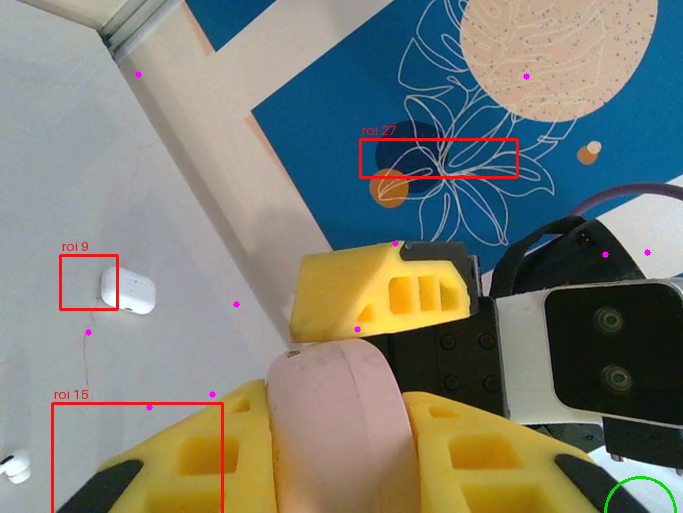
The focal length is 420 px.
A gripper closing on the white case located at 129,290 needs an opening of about 5.7 centimeters.
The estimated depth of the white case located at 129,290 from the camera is 44.0 centimeters.
